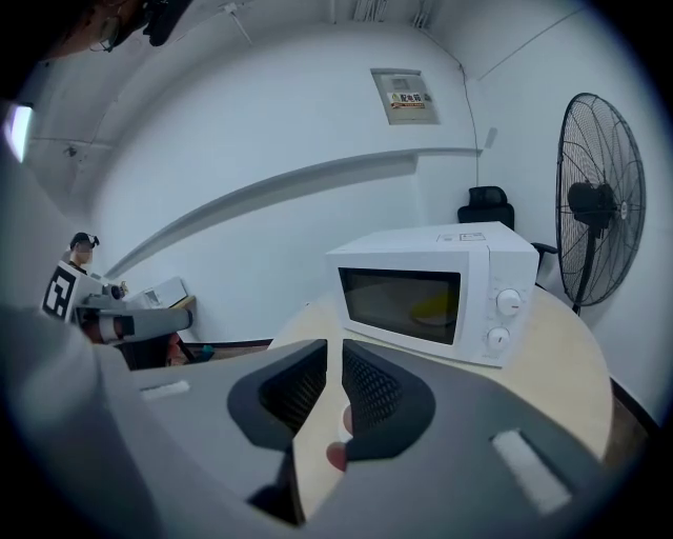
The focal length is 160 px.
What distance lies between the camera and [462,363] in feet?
0.848

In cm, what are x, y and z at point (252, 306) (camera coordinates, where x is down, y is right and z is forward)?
(42.2, -82.4, 141.6)

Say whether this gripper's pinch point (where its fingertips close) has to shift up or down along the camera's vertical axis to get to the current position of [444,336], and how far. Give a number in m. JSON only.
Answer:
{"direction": "down", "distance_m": 0.095}

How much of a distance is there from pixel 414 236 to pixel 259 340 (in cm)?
179.0

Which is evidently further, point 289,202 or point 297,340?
point 289,202

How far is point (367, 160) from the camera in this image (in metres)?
1.073

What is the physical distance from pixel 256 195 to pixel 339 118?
859 mm

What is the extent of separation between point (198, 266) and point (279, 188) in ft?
3.770

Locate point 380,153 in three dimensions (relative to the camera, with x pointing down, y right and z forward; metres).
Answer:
(-0.767, 0.298, 0.948)

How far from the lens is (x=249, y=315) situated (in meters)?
1.443

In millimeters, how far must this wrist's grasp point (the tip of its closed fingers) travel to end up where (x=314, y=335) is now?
429

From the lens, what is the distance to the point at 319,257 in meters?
1.293

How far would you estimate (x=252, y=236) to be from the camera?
1.239m

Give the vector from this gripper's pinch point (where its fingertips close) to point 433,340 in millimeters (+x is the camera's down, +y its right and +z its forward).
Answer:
(111, 214, 182)

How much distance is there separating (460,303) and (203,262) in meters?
1.868

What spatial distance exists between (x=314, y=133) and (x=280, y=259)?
1.001 metres

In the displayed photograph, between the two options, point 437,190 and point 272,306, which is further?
point 272,306

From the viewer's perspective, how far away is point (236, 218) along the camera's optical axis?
1.196m

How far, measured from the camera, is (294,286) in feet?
4.470

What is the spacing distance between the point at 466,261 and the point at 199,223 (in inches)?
72.34

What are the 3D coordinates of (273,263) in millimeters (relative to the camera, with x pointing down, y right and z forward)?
(-1, -541, 1303)

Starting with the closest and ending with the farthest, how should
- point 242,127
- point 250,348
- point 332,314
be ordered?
point 332,314, point 242,127, point 250,348

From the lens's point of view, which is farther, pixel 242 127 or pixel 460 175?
pixel 460 175

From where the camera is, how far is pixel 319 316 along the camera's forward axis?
597 millimetres

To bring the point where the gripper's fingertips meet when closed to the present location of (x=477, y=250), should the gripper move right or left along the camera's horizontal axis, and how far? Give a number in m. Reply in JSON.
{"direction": "right", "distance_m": 0.216}

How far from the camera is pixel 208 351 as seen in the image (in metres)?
1.465

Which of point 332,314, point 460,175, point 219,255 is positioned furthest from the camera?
point 219,255
